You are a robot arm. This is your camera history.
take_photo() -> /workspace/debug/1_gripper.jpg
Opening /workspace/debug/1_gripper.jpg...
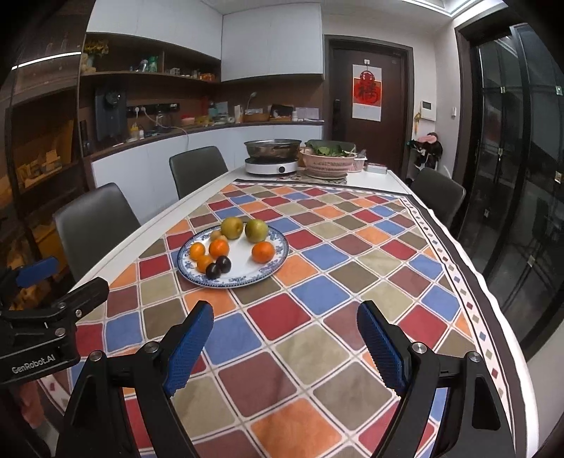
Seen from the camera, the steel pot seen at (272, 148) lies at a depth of 843 mm.
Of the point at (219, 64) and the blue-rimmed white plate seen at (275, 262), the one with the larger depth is the point at (219, 64).
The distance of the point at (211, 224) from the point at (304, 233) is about 240 mm.
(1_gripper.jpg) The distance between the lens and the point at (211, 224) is 538 mm.
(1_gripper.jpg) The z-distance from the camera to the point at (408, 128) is 1840 mm.
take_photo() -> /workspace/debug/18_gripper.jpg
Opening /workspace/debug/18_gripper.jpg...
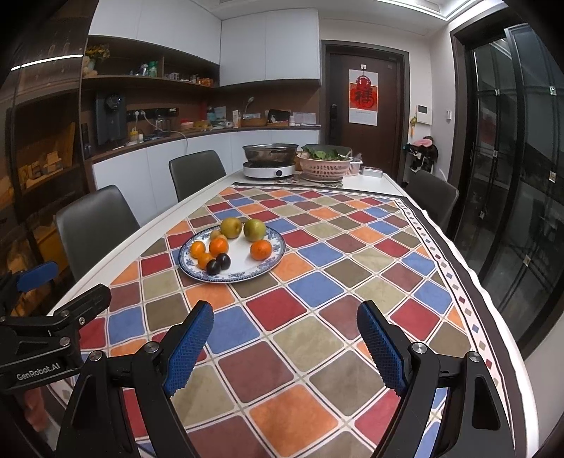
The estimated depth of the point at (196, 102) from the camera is 1879 mm.
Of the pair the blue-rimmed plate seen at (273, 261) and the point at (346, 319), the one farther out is the blue-rimmed plate seen at (273, 261).
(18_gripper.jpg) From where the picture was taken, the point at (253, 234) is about 451 mm away.
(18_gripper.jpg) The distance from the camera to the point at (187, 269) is 366 mm.
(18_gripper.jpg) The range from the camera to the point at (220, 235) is 446 mm.
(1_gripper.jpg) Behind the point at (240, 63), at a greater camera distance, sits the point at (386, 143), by 557 mm.
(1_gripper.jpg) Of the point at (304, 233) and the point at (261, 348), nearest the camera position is the point at (261, 348).
